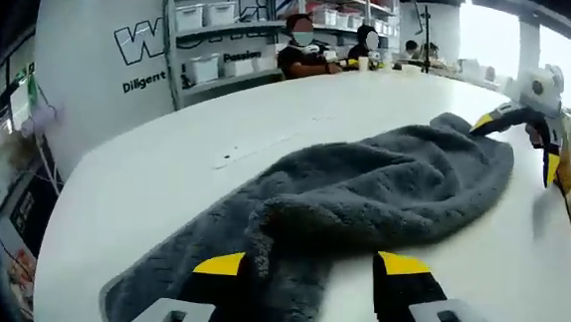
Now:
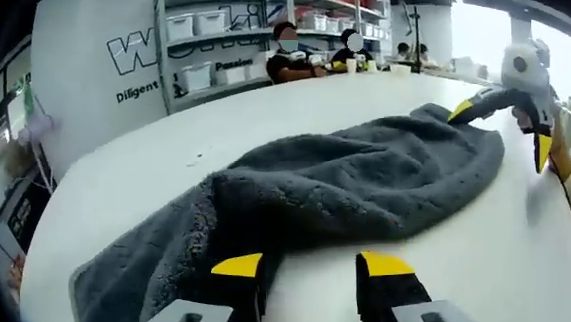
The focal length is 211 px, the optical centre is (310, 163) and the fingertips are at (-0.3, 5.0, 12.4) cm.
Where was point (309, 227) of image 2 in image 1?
[353, 240]
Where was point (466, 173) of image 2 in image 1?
[484, 187]
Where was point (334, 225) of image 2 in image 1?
[378, 237]
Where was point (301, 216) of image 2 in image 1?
[350, 232]
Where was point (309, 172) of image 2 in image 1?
[349, 184]
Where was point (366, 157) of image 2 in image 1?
[398, 168]
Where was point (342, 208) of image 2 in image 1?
[386, 222]
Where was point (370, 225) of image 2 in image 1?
[408, 235]
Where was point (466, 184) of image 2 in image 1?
[483, 196]
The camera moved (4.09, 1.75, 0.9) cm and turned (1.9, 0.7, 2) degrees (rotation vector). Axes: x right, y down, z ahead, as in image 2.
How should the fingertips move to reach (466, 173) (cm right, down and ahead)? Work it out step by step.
Same point in image 1: (484, 187)
Lens distortion: too large to triangulate
Estimated depth ≈ 21.2 cm
Right of the camera ≈ 19.6 cm
Down from the camera ≈ 1.3 cm
From the fingertips = (right, down, depth) - fingertips = (19.6, 1.3, 21.2) - (-0.3, 5.0, 12.4) = (19.9, -3.7, 8.8) cm
Would closing now pinch that exact spot? no
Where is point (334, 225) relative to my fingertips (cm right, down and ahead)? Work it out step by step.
Same point in image 1: (378, 237)
Lens distortion: too large to triangulate
Estimated depth ≈ 16.1 cm
Right of the camera ≈ 1.9 cm
Down from the camera ≈ 4.9 cm
From the fingertips = (right, down, depth) - fingertips = (1.9, 4.9, 16.1) - (-0.3, 5.0, 12.4) = (2.2, -0.1, 3.7) cm
Would closing now pinch that exact spot? no
